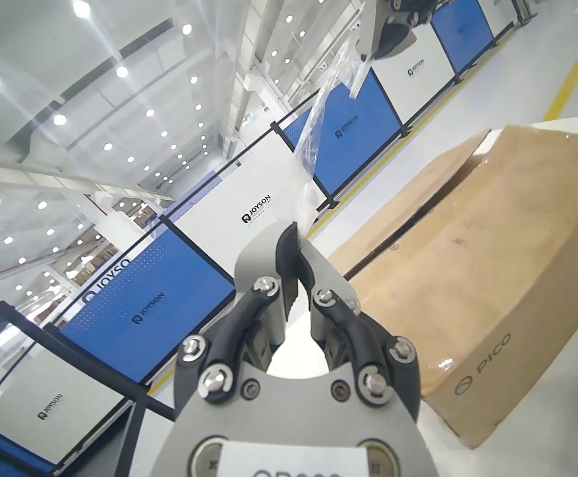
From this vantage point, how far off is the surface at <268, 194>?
Roughly 2309 mm
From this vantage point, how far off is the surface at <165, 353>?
Roughly 2187 mm
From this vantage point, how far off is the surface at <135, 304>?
Roughly 2041 mm
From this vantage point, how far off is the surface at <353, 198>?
Roughly 2378 mm
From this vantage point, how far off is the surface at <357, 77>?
Roughly 213 mm
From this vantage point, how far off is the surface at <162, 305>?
Roughly 2118 mm
